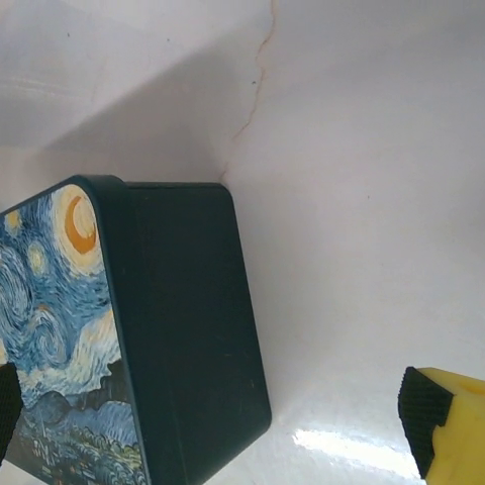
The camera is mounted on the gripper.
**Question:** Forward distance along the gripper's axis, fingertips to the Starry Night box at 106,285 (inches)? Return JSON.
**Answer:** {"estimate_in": 1.7}

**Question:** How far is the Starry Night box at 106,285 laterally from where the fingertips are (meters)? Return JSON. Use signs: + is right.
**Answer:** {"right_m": -0.034}

